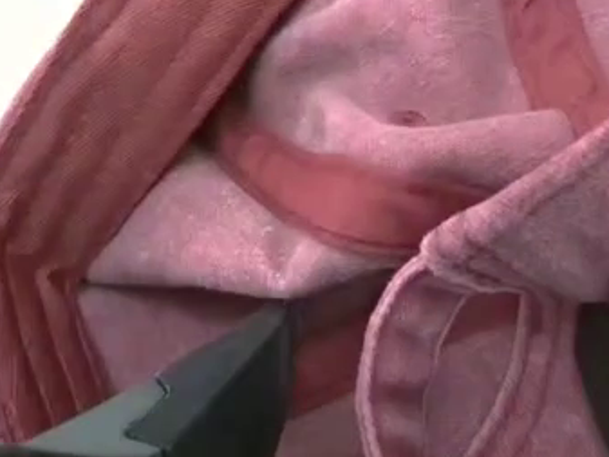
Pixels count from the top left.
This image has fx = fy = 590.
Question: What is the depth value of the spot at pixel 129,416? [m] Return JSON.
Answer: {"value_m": 0.068}

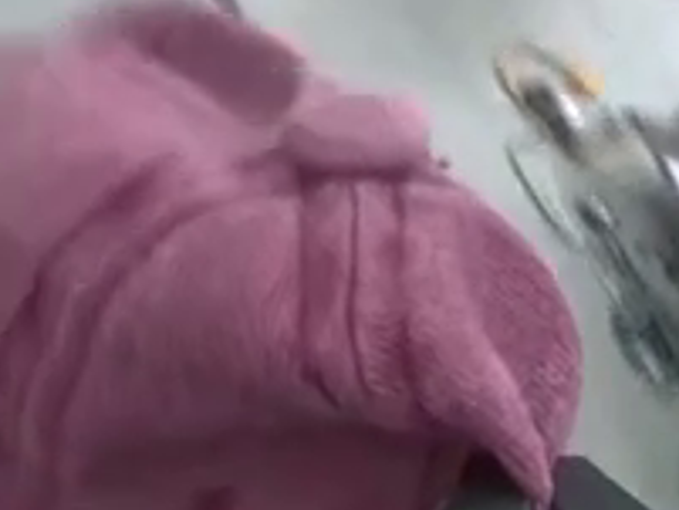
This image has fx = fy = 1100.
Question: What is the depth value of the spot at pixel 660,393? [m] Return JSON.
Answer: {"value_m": 2.775}

